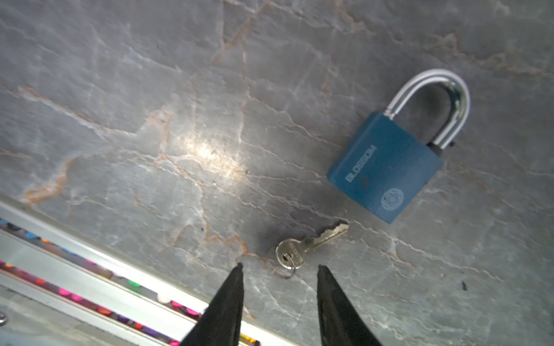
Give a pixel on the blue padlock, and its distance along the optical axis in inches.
(390, 167), 3 inches

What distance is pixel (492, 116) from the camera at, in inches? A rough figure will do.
About 4 inches

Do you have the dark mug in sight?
No

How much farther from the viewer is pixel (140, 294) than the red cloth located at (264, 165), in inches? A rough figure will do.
This image doesn't seem to have a red cloth in it.

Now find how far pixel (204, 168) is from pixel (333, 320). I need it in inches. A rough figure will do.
About 3 inches

